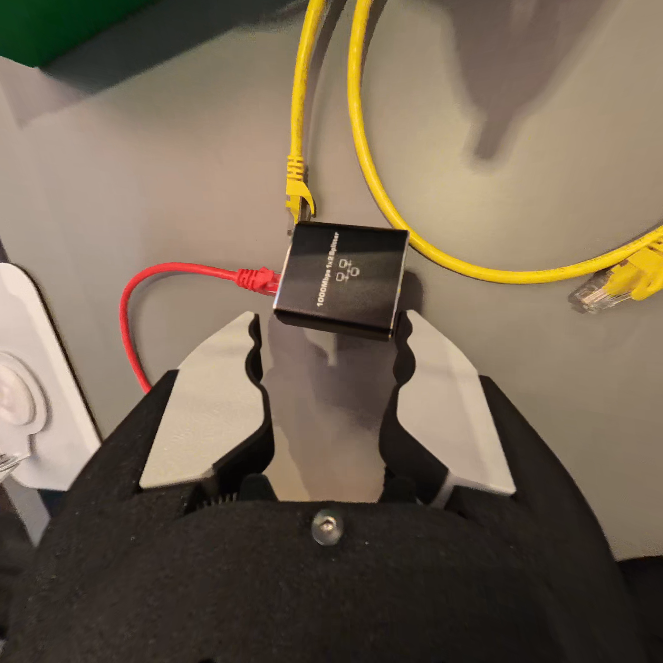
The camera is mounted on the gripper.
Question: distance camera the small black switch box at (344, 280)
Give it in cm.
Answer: 11.7

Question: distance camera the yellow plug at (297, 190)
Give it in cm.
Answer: 14.1

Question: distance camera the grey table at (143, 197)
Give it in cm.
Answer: 18.1

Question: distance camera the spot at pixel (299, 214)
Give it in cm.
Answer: 14.9

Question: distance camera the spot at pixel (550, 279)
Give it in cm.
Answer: 13.0

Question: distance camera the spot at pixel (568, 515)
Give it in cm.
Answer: 5.5

